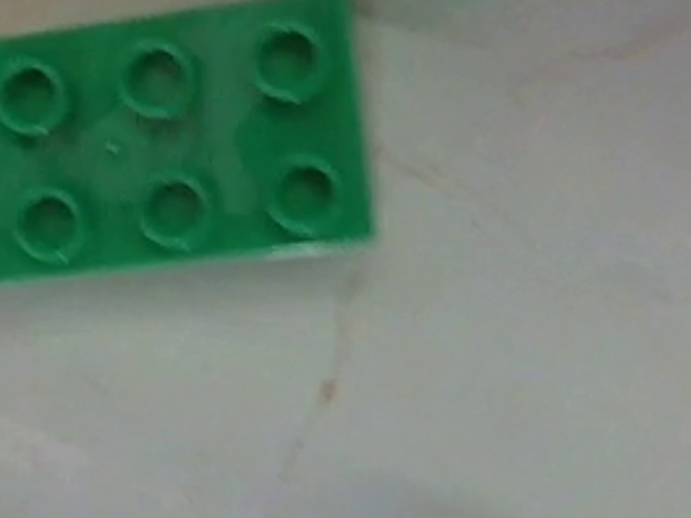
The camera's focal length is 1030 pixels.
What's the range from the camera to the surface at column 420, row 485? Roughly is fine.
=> 15 centimetres.
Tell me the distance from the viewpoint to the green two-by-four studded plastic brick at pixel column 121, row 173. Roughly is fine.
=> 12 centimetres.
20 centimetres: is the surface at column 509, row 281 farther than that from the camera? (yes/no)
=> No.
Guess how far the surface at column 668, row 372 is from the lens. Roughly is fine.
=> 15 centimetres.
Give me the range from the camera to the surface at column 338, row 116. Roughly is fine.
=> 12 centimetres.
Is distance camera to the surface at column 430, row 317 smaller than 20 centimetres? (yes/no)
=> Yes.
